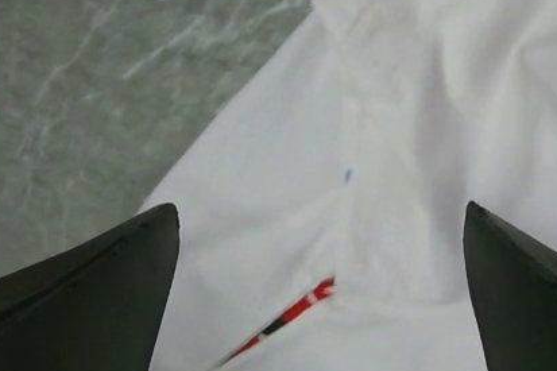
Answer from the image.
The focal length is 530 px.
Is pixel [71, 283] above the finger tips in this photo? no
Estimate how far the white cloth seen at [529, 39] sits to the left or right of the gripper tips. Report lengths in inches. right 3.7 inches
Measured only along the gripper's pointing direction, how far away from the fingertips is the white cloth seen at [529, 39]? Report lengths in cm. 11.6 centimeters
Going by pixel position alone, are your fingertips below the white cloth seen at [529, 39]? yes
